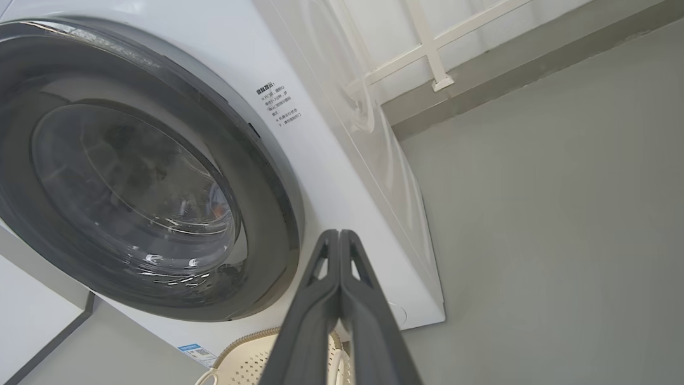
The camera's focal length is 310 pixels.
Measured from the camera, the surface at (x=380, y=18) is 0.948 metres away.
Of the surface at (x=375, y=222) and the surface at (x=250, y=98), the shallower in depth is the surface at (x=250, y=98).
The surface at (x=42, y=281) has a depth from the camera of 1.163 metres.
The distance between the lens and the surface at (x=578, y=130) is 0.695 metres.
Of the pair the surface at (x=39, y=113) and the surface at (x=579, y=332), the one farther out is the surface at (x=579, y=332).
